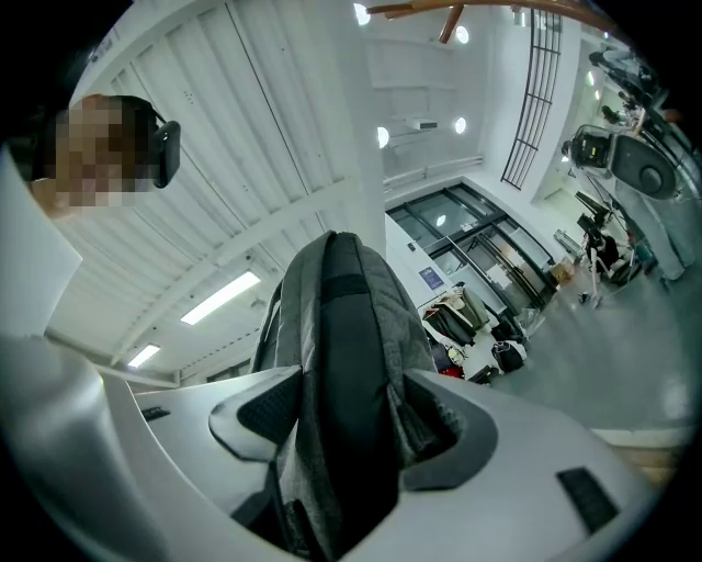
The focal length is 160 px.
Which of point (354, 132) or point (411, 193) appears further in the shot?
point (411, 193)

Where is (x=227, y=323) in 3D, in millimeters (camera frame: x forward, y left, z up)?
(2422, 2124, -710)

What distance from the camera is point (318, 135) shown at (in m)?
1.157

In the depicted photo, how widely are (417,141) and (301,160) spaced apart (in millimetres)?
3100

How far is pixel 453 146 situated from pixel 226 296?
17.576 feet

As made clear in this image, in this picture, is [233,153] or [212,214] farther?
[212,214]

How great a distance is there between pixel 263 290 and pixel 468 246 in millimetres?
4040

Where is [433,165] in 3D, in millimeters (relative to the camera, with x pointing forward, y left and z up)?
(3355, -2034, 2883)

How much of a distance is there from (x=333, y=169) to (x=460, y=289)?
2.403m

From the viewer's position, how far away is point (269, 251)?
1.837 m

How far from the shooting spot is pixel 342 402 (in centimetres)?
8.4

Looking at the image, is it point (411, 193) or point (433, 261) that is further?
point (411, 193)

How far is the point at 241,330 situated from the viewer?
2.752 m

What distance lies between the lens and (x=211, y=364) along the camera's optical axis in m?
3.023

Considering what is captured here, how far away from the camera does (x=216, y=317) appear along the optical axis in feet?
7.248

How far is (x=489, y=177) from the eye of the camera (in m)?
3.171

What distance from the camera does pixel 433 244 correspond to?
10.674ft
